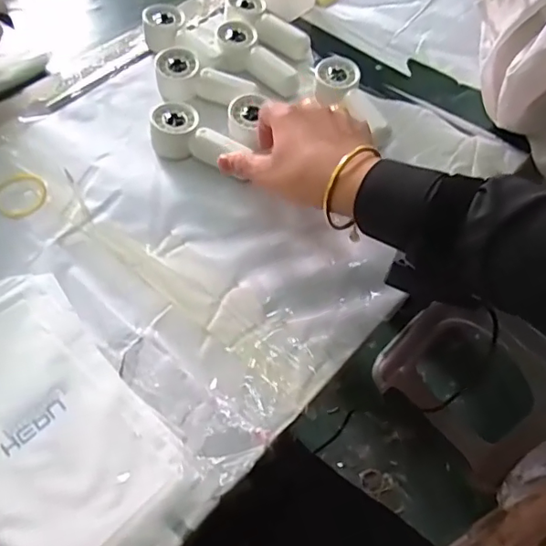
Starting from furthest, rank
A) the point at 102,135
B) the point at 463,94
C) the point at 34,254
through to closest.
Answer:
the point at 463,94 → the point at 102,135 → the point at 34,254

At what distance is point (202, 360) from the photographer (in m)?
0.410

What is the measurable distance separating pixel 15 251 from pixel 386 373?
0.838m

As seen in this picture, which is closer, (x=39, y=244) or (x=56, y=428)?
(x=56, y=428)

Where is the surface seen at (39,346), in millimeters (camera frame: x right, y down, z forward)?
(-179, 56, 405)

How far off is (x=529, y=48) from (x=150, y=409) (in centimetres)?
45.3

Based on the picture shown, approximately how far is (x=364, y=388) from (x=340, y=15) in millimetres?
774

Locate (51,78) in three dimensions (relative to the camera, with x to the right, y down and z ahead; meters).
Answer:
(-0.251, -0.221, 0.599)

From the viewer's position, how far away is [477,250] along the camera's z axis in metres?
0.325

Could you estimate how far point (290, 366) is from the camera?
1.363 ft

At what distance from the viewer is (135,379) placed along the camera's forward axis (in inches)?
15.68

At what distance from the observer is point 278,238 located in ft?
1.574

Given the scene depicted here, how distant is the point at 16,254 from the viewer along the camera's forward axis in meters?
0.454

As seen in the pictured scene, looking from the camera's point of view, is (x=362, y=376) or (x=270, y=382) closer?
(x=270, y=382)

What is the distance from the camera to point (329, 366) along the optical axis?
1.366ft

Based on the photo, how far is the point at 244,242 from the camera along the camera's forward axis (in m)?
0.475

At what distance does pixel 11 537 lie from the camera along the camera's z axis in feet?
1.101

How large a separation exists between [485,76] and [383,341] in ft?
2.594

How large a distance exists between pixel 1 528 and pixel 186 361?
159 millimetres

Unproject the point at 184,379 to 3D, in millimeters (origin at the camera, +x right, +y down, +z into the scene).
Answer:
(-67, 80, 400)

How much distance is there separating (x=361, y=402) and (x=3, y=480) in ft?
2.972

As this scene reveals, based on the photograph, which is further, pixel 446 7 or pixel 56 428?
pixel 446 7

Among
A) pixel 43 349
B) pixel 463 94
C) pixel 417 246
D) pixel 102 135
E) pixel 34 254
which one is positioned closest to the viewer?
pixel 417 246
